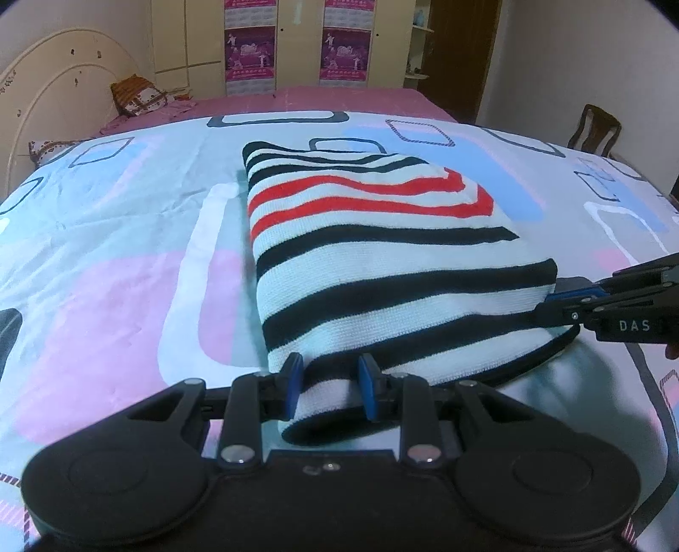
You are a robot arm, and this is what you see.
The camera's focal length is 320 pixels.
Operator: Please tell me the depth of pixel column 155, row 221 as seen from the camera.
Robot: Its depth is about 26.3 cm.
Operator: depth of pixel column 554, row 258
Robot: Pixel column 554, row 258 sits about 27.9 cm away.
Operator: Camera distance of pixel column 235, row 97?
Robot: Maybe 166.3 cm.
